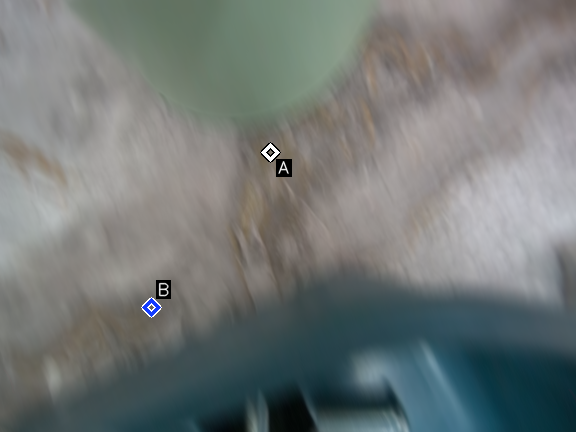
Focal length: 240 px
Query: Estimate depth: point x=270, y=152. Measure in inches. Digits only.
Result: 3.9
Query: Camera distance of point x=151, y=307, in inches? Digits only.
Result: 3.9
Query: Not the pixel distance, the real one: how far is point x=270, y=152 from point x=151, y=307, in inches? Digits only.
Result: 3.2
